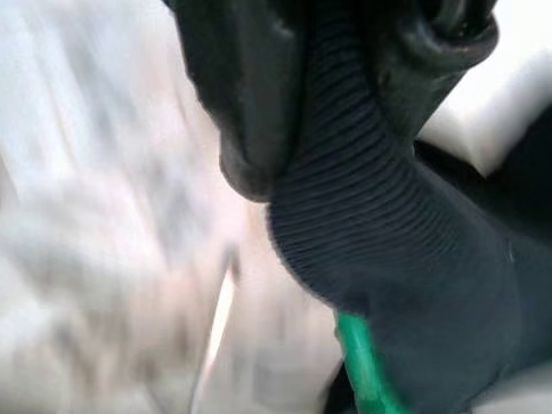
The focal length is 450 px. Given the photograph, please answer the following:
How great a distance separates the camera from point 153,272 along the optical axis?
101.9 cm

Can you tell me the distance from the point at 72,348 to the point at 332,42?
4.133 feet

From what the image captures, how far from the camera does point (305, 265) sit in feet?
0.25

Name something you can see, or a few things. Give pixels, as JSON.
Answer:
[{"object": "green bar", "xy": [367, 389]}]

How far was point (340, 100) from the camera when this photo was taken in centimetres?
6.2

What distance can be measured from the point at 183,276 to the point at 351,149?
3.333ft

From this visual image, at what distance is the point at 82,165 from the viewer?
86.0 centimetres

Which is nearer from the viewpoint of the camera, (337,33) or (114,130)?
(337,33)

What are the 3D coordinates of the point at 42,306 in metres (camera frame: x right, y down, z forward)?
(-0.546, 0.233, 1.042)

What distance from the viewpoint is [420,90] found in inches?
2.48

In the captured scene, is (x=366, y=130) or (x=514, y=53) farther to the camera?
(x=514, y=53)

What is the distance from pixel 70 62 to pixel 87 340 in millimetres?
701

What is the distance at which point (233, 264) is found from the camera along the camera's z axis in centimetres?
103.4

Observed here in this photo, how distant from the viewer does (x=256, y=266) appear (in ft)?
3.43

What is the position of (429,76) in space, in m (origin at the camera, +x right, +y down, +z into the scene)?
(0.021, -0.018, 0.062)

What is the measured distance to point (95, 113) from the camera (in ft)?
2.65

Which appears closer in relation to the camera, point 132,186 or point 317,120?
point 317,120

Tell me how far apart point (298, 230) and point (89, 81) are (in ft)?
2.65
